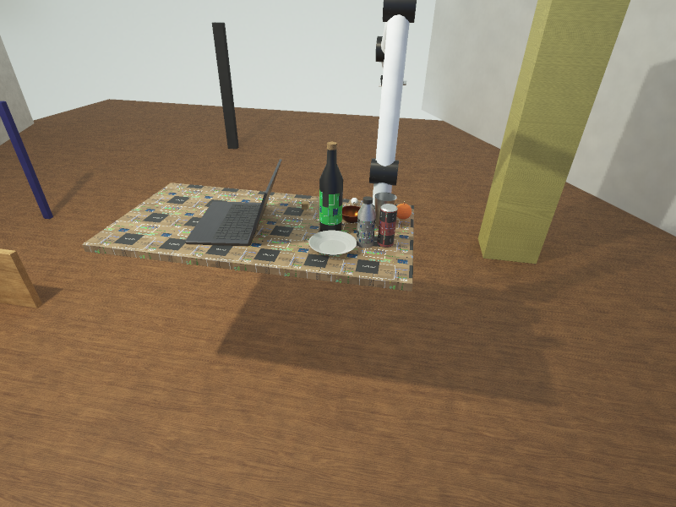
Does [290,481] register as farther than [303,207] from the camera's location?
No

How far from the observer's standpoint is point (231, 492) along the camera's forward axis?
120.1 cm

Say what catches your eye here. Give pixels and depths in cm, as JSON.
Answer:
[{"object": "laptop", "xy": [231, 221], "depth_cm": 134.0}, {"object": "bottle", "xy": [330, 193], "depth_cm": 121.9}, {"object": "plate", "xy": [332, 242], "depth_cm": 125.3}]

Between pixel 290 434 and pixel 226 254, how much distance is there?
68.6 cm

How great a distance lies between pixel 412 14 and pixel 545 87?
1.05m

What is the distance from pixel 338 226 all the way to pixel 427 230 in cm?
151.7

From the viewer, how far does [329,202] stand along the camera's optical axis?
1.24 m

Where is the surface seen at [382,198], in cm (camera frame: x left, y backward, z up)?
(-15.5, -135.0, 19.3)

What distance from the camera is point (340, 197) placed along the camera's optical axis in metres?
1.25

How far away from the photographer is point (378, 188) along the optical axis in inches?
54.46

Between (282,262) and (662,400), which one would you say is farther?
(662,400)

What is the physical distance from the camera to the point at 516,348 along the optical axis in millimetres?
1748

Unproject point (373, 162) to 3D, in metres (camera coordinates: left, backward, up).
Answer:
(-0.125, -1.348, 0.317)

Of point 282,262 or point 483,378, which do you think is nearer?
point 282,262

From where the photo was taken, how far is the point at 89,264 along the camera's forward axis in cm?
222.5

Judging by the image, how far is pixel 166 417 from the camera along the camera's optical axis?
4.641 ft

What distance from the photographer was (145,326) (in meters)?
1.81

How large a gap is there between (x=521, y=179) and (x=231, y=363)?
68.76 inches
